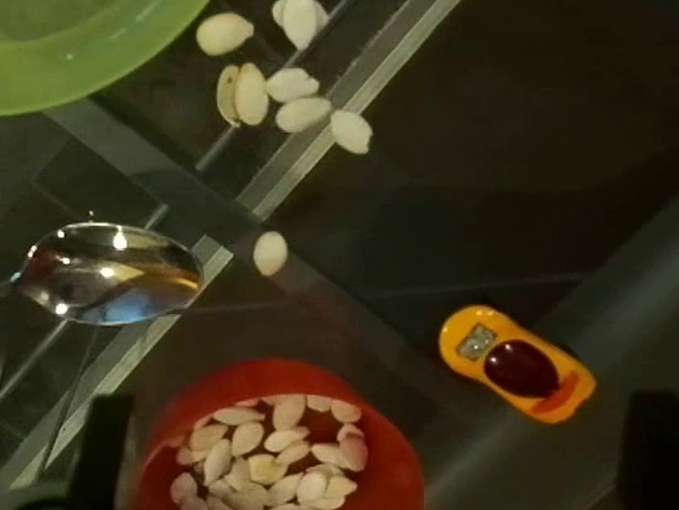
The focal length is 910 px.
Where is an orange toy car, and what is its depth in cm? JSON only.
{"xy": [495, 353], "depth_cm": 37.1}
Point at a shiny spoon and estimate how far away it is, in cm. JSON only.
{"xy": [109, 274], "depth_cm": 32.9}
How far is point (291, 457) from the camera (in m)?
0.395
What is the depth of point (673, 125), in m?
0.352
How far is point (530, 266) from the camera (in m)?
0.375
